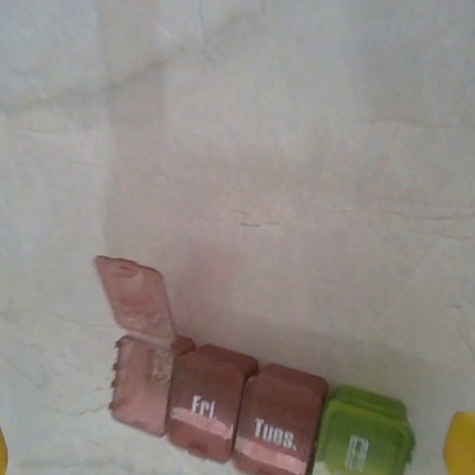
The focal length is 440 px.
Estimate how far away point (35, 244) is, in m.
0.221
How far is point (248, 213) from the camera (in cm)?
17.7
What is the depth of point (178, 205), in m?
0.188
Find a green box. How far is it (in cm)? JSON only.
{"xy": [364, 450], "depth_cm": 14.4}
